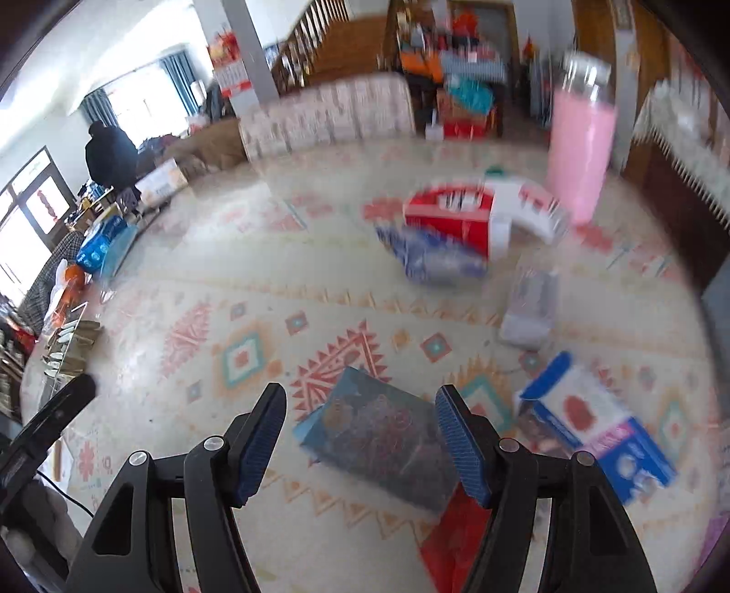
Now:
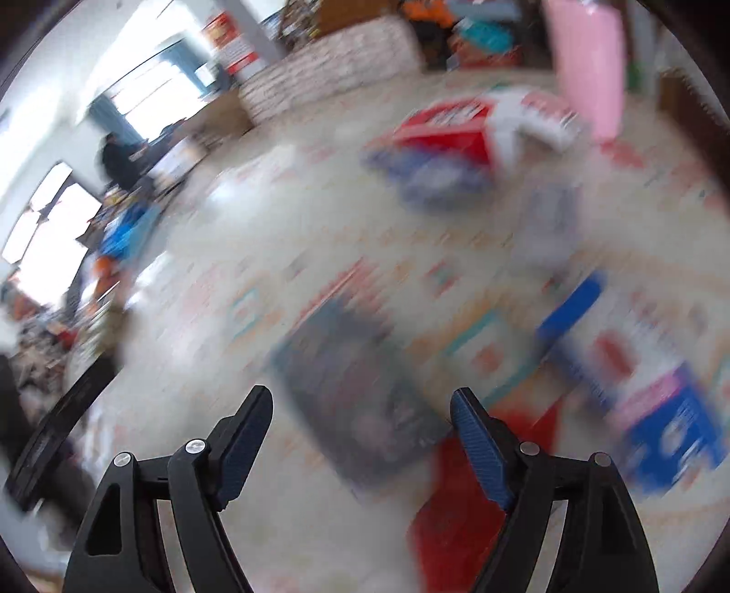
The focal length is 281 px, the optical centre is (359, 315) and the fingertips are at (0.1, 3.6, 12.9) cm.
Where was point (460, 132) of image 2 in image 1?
[466, 220]
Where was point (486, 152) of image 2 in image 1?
[487, 241]
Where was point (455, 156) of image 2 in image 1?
[459, 241]
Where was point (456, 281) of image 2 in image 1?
[450, 351]
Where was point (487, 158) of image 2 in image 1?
[487, 246]
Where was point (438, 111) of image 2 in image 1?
[444, 193]
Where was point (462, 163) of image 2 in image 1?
[465, 248]
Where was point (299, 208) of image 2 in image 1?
[299, 261]
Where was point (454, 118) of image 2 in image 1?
[461, 204]
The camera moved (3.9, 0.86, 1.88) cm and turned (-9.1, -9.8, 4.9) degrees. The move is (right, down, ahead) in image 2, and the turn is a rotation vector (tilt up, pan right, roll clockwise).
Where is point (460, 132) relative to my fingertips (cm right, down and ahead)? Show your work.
Match in image 1: (466, 220)
Lens distortion: too large to triangulate
Estimated depth ≈ 14.1 cm
Right of the camera ≈ 6.3 cm
Down from the camera ≈ -11.5 cm
Offset = (right, down, depth) - fingertips = (6.3, -11.5, 14.1) - (0.1, 3.6, 12.9) = (6.2, -15.1, 1.2) cm
Would closing now pinch that exact spot? no
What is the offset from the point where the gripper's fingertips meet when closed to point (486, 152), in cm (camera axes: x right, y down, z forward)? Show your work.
Match in image 1: (487, 241)
Lens distortion: too large to triangulate
Estimated depth ≈ 14.0 cm
Right of the camera ≈ 7.9 cm
Down from the camera ≈ -10.1 cm
Offset = (right, down, depth) - fingertips = (7.9, -10.1, 14.0) - (0.1, 3.6, 12.9) = (7.8, -13.7, 1.1) cm
Would closing now pinch that exact spot? no
